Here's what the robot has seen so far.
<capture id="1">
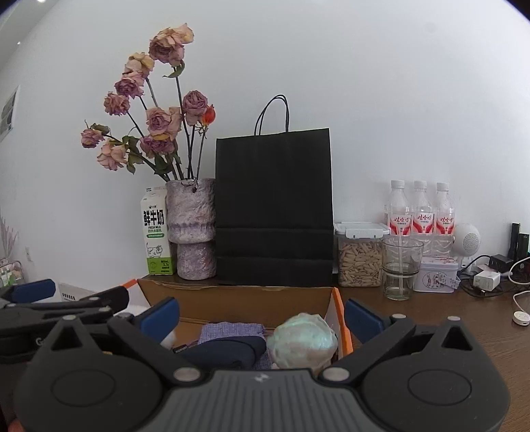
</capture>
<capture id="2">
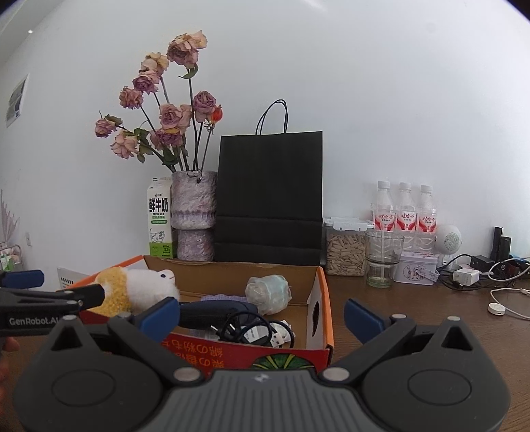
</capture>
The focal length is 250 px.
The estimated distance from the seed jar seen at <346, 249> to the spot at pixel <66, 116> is 129 cm.
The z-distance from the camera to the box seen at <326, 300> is 26 cm.
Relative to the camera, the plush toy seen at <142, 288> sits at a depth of 28 cm.
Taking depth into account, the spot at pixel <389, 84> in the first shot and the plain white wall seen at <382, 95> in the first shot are 4 cm apart.
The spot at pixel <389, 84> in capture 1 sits 52 cm from the camera.
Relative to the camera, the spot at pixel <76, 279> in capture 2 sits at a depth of 92 cm.
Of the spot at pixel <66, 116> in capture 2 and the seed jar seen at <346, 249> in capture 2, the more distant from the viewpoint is the spot at pixel <66, 116> in capture 2.
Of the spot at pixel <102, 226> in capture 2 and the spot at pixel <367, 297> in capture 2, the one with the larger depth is the spot at pixel <102, 226> in capture 2.
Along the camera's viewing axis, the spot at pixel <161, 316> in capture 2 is 10 cm out.
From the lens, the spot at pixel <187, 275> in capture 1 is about 59 cm away.
